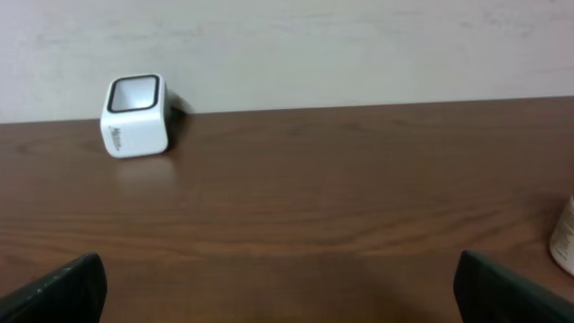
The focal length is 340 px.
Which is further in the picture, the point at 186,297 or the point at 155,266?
the point at 155,266

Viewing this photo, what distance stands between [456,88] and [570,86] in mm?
193

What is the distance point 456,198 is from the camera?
1.237 feet

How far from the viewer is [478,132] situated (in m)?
0.502

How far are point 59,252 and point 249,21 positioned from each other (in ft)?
1.352

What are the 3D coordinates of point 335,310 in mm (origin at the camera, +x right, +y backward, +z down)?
(38, -269, 117)

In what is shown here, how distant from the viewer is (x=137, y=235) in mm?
352

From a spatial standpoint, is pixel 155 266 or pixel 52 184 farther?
pixel 52 184

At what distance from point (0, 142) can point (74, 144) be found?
0.469 feet

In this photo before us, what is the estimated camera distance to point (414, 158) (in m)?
0.451

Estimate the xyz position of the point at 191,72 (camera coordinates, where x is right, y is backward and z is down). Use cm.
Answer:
(-16.5, -58.5, -15.3)

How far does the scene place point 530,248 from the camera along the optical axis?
31.2 centimetres

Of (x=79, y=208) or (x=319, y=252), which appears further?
(x=79, y=208)

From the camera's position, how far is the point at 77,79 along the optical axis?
0.590 m

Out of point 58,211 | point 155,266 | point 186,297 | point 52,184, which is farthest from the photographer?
point 52,184

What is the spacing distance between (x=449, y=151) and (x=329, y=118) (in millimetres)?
191

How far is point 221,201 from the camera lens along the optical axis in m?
0.394

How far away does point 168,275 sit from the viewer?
306mm

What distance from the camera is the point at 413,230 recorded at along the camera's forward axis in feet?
1.117

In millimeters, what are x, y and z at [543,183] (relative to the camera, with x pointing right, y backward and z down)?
(290, -393, 25)

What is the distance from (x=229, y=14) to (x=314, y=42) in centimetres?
14.3

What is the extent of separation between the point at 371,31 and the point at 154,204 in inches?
16.52

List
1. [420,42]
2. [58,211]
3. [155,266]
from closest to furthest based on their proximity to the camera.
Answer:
[155,266] → [58,211] → [420,42]
